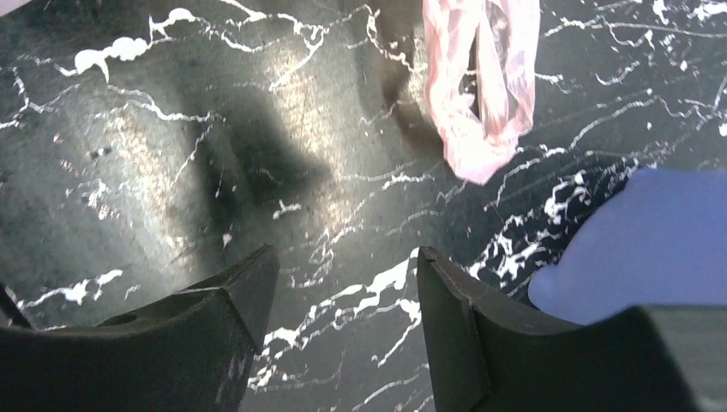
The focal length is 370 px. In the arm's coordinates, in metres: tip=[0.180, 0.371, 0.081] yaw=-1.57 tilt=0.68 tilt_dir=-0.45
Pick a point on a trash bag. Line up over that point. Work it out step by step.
Trash bag: at (501, 21)
Spot straight below the gripper: (310, 211)
Offset right in the picture ≈ 0.110 m
Offset up in the picture ≈ 0.102 m
Picture right, in the arm's axes = (cos(yaw), sin(yaw)) = (cos(-1.57), sin(-1.57)) = (0.001, -1.000)
Picture up, in the arm's axes = (-sin(yaw), cos(yaw)) = (1.000, 0.001)
Move = offset right × picture right + offset up × picture up = 0.110 × (0.001, -1.000) + 0.102 × (1.000, 0.001) = (0.102, -0.110) m
New position = tip + move = (0.180, 0.371) + (0.102, -0.110) = (0.282, 0.261) m
Distance to move = √(0.102² + (-0.110)²) = 0.150 m
Lined up before moving (within 0.02 m)? 0.150 ≥ 0.02, so no
